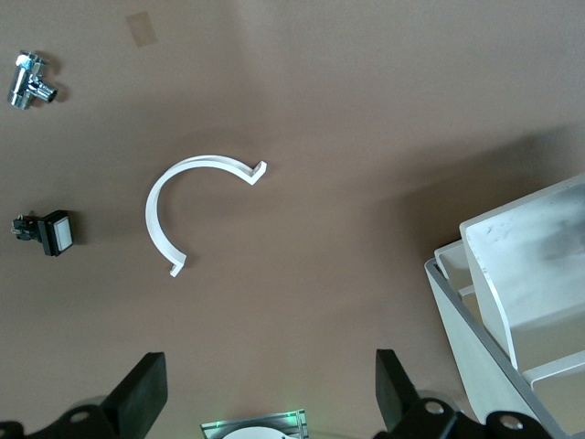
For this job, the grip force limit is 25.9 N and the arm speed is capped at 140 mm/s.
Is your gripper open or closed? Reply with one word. Open
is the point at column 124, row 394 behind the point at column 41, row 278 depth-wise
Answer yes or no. No.
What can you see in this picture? A curved white part, a metal fitting and a small black part with a white square face lie on a brownish surface, with white open bins at the right and dark gripper fingers at the bottom.
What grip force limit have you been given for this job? The grip force limit is 25.9 N.
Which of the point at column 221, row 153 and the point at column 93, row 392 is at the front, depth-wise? The point at column 221, row 153.
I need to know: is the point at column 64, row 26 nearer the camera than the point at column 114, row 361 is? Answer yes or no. Yes.
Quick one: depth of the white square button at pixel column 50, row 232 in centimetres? 42.8 cm.
